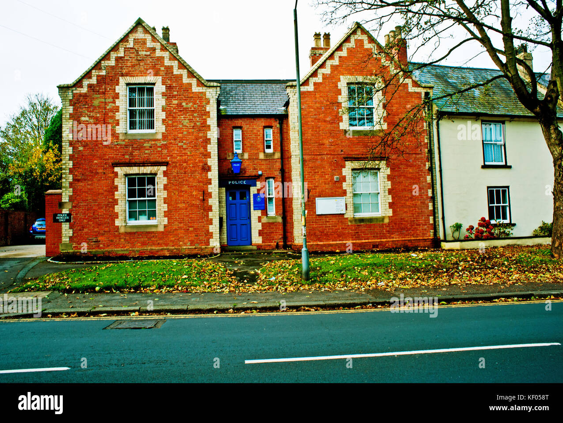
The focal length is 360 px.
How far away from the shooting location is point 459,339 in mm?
5828

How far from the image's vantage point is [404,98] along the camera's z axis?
17.3 m

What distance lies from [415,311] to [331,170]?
9475 mm

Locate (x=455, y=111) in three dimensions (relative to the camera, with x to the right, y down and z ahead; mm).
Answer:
(8536, -4873, 17702)

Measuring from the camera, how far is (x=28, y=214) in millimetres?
29586

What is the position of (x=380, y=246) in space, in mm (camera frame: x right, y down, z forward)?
(4581, 1594, 16724)

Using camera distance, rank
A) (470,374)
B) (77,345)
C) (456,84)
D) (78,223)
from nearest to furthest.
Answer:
(470,374) < (77,345) < (78,223) < (456,84)

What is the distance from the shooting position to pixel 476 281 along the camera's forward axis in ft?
35.8

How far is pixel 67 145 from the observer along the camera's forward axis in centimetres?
1569

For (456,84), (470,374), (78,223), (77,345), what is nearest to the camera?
(470,374)

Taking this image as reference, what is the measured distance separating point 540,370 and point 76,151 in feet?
56.3

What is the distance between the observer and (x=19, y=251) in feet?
66.6

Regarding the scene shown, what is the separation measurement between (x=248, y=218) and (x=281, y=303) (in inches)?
367

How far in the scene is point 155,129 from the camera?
52.7 feet

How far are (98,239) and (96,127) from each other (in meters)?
4.88

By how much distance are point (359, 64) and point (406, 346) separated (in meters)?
13.4

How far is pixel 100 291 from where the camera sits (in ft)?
34.3

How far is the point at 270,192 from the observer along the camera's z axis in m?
17.9

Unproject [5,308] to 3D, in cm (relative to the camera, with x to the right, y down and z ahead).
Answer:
(-658, 232, 867)

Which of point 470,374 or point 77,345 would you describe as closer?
point 470,374

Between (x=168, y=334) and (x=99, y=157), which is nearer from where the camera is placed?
(x=168, y=334)

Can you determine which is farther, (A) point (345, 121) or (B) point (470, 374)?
(A) point (345, 121)
